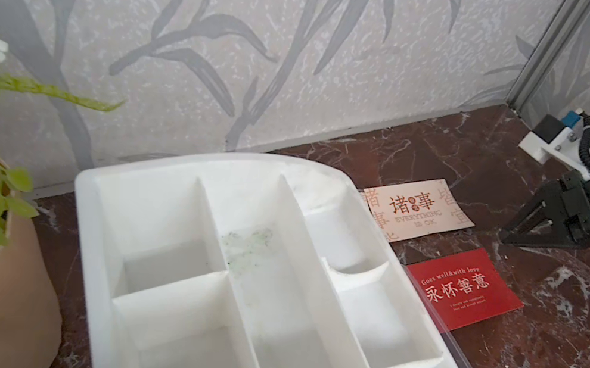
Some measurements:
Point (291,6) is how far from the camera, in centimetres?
Depth: 54.5 centimeters.
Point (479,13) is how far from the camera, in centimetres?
Depth: 68.8 centimeters.
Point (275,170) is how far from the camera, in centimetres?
Depth: 24.9 centimeters.
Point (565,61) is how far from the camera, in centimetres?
Depth: 78.3 centimeters.
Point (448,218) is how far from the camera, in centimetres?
Depth: 59.3 centimeters.
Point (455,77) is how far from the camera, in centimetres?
Depth: 76.4 centimeters.
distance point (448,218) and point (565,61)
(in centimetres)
Roughly 42.3 centimeters in a straight line.
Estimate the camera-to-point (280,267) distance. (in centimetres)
Around 25.5 centimeters.
